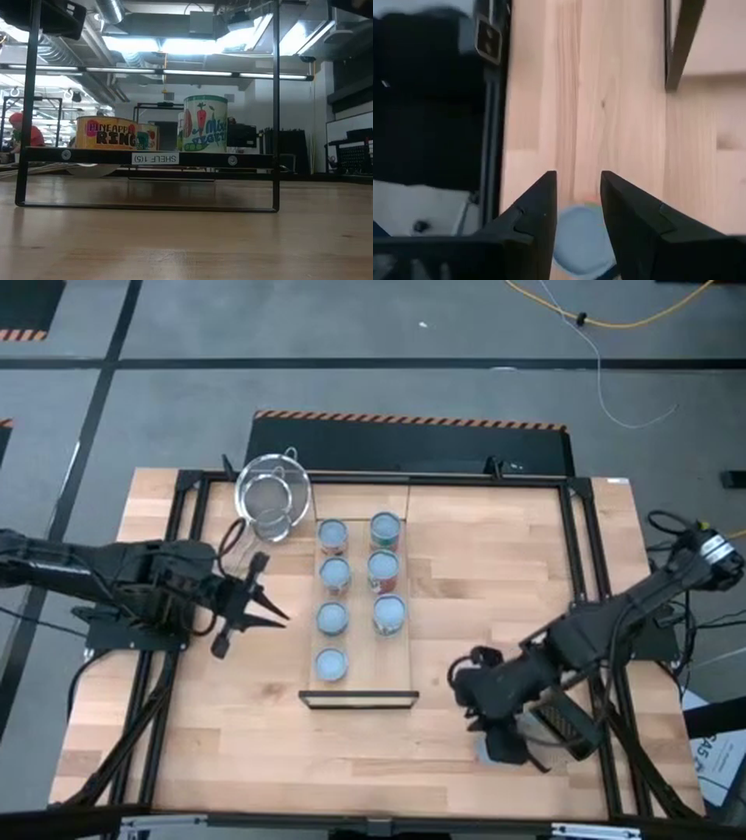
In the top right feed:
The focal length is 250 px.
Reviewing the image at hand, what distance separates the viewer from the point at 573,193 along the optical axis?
0.284 metres

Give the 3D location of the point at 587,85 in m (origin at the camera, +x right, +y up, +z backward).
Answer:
(0.032, 0.062, -0.289)

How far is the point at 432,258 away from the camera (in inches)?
1.34

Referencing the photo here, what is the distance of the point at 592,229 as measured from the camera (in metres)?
0.216

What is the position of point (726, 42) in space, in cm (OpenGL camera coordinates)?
(13.7, 7.9, -20.6)

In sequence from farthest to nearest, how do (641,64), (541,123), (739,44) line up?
(541,123) > (641,64) > (739,44)

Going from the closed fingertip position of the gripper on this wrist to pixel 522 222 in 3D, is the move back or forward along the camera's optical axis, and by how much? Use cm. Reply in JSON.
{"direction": "back", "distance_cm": 4.7}

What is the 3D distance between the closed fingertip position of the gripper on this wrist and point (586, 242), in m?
0.128

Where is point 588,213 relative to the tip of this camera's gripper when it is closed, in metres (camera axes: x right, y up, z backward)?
(0.015, -0.045, -0.109)

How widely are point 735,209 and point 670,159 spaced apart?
0.071 metres

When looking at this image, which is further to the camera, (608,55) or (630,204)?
(608,55)

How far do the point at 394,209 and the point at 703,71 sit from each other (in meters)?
1.384

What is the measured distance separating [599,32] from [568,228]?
215 mm

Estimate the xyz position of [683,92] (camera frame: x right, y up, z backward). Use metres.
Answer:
(0.126, 0.049, -0.256)

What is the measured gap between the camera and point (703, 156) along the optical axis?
0.245m

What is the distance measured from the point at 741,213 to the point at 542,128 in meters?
0.217

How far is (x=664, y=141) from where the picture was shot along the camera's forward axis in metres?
0.258

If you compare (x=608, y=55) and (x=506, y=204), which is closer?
(x=608, y=55)

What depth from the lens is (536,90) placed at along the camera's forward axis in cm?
31.0

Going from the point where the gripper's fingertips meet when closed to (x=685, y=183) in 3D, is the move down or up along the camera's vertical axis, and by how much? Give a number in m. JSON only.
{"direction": "down", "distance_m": 0.023}

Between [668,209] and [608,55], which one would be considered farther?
[608,55]

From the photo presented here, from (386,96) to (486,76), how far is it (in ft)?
0.812

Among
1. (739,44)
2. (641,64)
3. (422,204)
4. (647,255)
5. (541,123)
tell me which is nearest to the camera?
(647,255)

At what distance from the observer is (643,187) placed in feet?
0.854

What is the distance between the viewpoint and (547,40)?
31.1 centimetres

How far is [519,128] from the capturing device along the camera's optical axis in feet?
1.028

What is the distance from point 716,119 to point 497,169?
24.9cm
